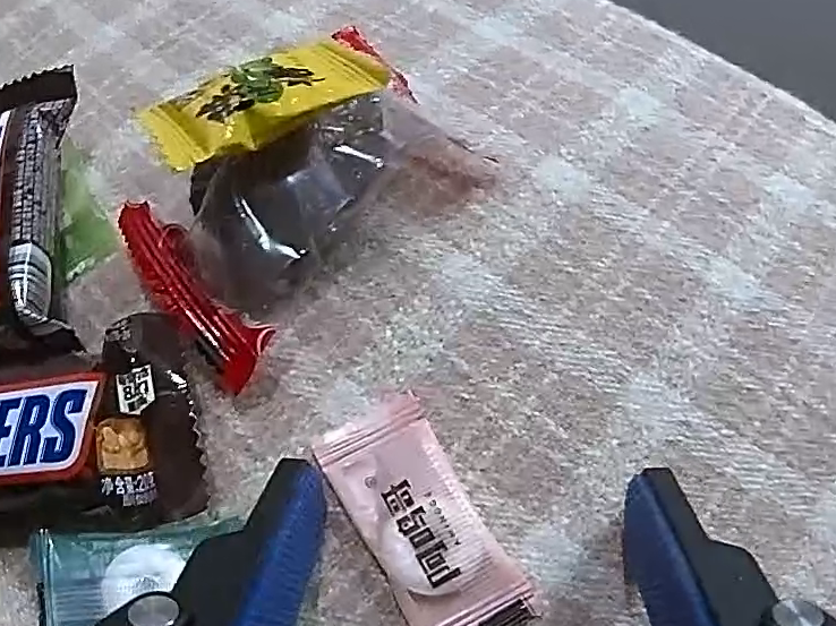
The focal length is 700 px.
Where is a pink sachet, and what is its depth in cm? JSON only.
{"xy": [458, 585], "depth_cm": 11.4}
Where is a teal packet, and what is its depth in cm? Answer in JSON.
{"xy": [86, 575], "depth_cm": 10.6}
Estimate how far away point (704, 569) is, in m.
0.09
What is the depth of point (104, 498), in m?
0.11
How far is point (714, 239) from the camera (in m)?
0.16
